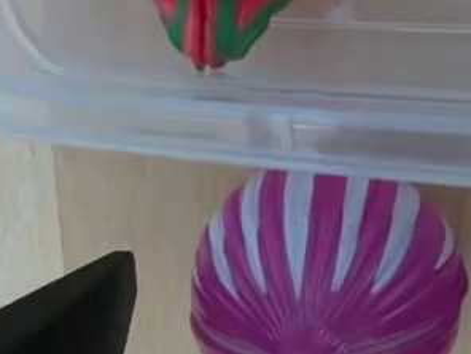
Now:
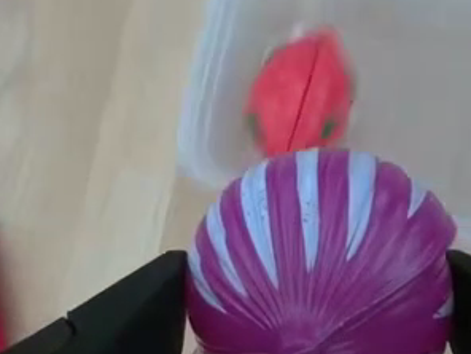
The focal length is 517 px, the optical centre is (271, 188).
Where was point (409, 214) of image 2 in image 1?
moved
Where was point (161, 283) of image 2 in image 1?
on the gripper
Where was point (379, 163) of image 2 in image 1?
moved
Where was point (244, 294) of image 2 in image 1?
moved
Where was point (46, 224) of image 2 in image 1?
out of view
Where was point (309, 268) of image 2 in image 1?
moved
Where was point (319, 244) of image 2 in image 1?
moved
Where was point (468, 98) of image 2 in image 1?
out of view
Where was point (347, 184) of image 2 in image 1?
moved
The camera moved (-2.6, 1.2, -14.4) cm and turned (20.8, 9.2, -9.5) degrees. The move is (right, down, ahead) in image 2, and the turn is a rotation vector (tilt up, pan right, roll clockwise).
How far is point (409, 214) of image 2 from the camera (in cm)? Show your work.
In image 1: it moved, so can't triangulate
Estimated depth ≈ 9.1 cm
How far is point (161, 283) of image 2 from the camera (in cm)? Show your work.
In image 1: it moves with the camera, so can't triangulate
Estimated depth ≈ 8.8 cm
